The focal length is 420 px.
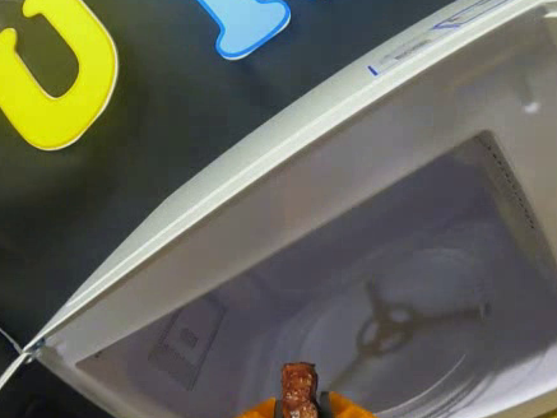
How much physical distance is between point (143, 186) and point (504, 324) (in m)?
0.534

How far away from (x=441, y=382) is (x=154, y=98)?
0.533m

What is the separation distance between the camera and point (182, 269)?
0.146 meters

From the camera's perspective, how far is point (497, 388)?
0.641ft

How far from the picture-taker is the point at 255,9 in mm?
490

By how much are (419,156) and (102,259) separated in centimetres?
66.7

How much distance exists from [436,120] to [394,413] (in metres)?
0.222

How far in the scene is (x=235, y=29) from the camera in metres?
0.506

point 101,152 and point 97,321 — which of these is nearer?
point 97,321

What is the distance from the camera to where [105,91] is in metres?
0.569

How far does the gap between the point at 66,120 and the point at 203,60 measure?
0.253m

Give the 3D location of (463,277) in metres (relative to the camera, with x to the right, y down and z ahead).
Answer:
(0.145, 0.060, 0.301)

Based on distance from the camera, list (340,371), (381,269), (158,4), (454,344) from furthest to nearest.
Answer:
(158,4)
(381,269)
(340,371)
(454,344)

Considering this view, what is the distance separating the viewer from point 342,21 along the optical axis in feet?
1.568

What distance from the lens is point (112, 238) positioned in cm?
65.6

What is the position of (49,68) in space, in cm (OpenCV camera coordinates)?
(-37.2, -26.6, 56.8)

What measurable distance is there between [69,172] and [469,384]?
648 mm

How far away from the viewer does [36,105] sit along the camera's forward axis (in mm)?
595

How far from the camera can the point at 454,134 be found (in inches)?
4.18

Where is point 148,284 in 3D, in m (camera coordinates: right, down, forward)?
(-0.051, 0.033, 0.154)

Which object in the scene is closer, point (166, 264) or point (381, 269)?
point (166, 264)

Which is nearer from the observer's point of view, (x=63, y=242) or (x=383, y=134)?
(x=383, y=134)

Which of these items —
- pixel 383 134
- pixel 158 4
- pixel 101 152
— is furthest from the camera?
pixel 101 152
